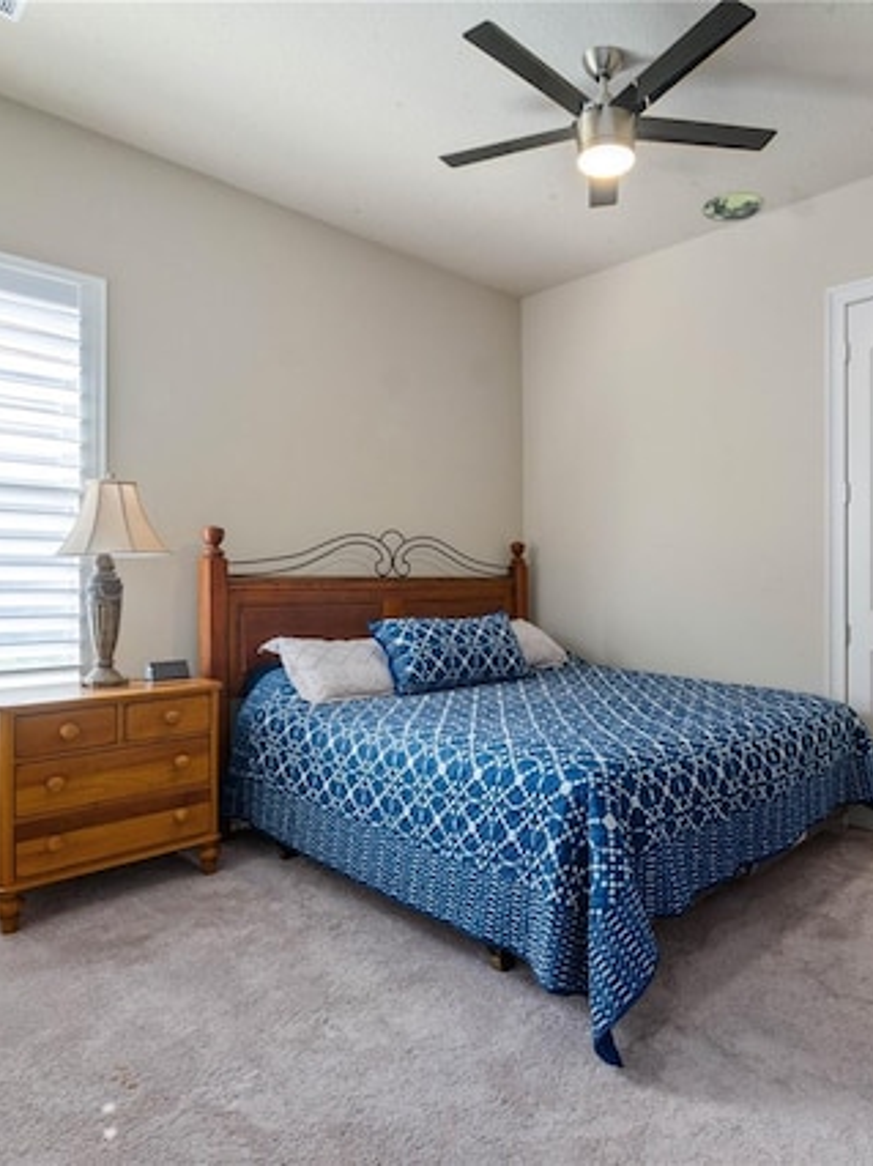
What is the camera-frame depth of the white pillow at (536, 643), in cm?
411.3
